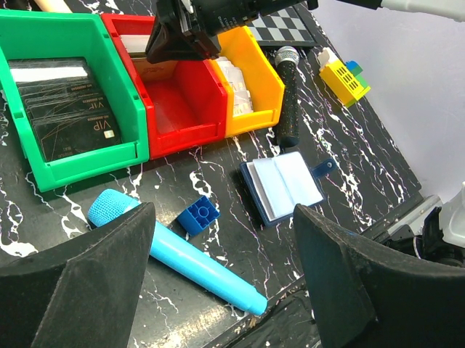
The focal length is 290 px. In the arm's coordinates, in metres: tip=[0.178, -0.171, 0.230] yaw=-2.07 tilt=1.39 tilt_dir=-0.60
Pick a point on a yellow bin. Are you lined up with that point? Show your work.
Yellow bin: pixel (240, 46)
Going straight down, the gripper lands at: (132, 272)
Gap right in the image ≈ 0.110 m
Gap up in the image ≈ 0.373 m
Image right, in the arm's axes = (cos(yaw), sin(yaw)) = (cos(-2.07), sin(-2.07)) = (-0.479, -0.878)
Image up, in the arm's axes = (-sin(yaw), cos(yaw)) = (0.878, -0.479)
Move = gap right × image right + gap up × image up = 0.110 × (-0.479, -0.878) + 0.373 × (0.878, -0.479) = (0.275, -0.275) m
Goal = tip + move = (0.178, -0.171) + (0.275, -0.275) = (0.453, -0.446) m
Distance to move = √(0.275² + (-0.275)²) = 0.389 m
Lined up (within 0.02 m)? 0.389 ≥ 0.02, so no
